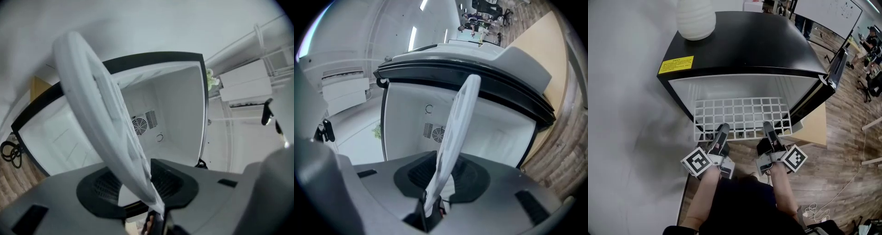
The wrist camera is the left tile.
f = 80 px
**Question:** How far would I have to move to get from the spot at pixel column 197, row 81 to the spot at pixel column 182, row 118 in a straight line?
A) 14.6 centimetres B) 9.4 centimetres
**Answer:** A

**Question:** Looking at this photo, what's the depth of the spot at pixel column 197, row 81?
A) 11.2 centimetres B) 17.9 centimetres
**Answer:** B

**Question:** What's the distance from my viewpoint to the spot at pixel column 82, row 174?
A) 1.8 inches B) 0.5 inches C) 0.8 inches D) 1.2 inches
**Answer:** A

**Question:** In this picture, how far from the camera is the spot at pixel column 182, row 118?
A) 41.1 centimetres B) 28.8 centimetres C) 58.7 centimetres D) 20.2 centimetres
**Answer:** B

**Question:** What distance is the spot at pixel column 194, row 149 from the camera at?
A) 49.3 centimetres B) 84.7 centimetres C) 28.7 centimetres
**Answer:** C

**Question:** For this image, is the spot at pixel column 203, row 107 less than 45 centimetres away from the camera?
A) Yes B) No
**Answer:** A

